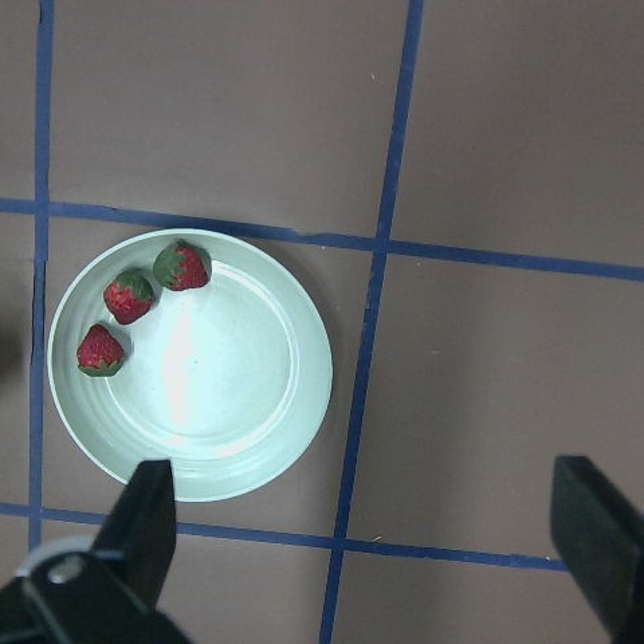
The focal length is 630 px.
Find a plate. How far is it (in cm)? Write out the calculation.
Location: (239, 389)
Endpoints: (54, 317), (326, 410)
Size in pixels = √((326 - 54)² + (410 - 317)²) = 287 px
Real size ≈ 19.6 cm
Distance from the camera = focal length · real size / size in pixels = 630 · 19.6 / 287 = 43.0 cm
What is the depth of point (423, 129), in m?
0.420
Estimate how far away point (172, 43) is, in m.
0.408
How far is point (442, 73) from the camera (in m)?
0.412
